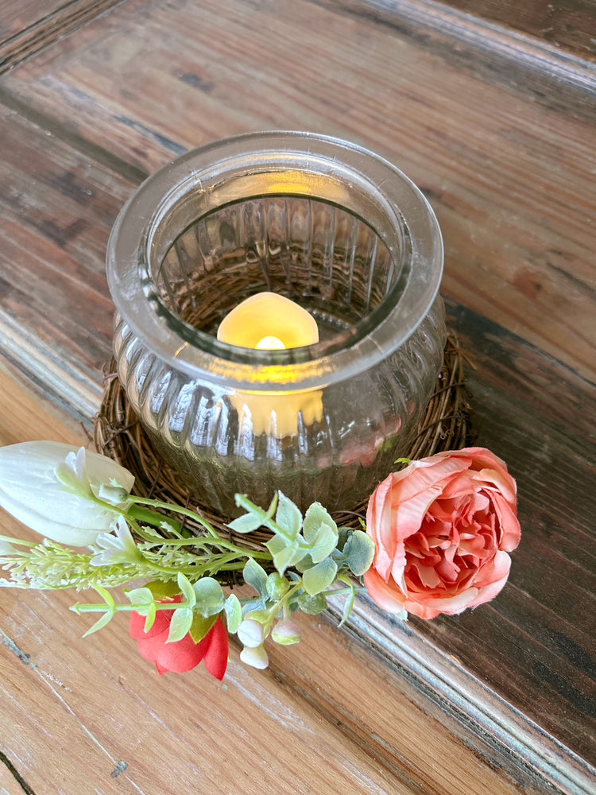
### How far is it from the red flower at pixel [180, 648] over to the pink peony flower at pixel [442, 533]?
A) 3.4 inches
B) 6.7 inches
A

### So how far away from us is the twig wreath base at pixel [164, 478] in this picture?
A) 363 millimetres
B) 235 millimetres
A

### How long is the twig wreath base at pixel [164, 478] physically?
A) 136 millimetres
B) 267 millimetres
A

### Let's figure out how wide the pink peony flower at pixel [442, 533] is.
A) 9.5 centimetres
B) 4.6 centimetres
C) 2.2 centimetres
B

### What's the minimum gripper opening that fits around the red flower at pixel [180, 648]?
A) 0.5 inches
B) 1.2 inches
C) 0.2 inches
B

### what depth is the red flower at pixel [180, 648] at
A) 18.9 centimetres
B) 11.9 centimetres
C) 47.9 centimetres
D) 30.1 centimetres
D

